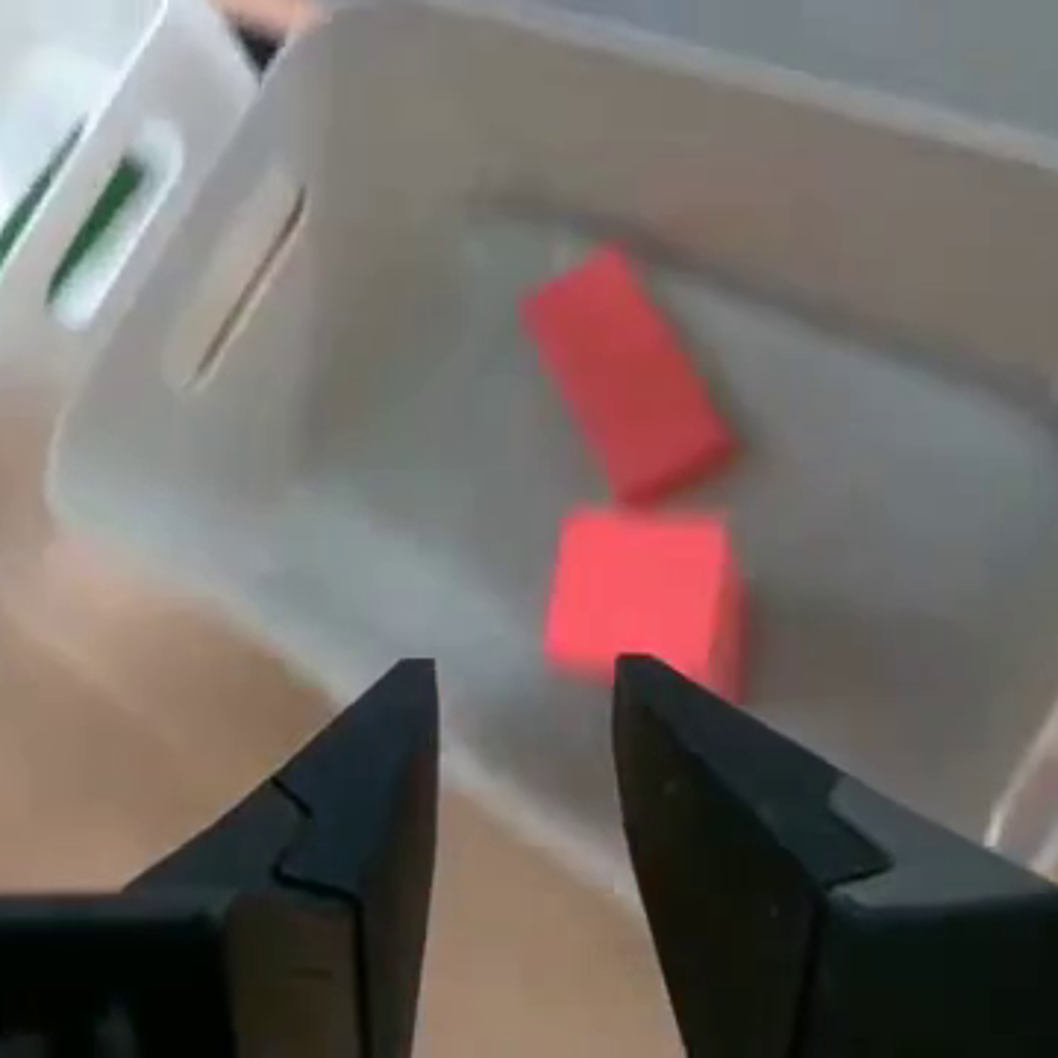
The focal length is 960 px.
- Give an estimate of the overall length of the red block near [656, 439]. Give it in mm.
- The true length of the red block near [656, 439], not its pixel size, is 62 millimeters.
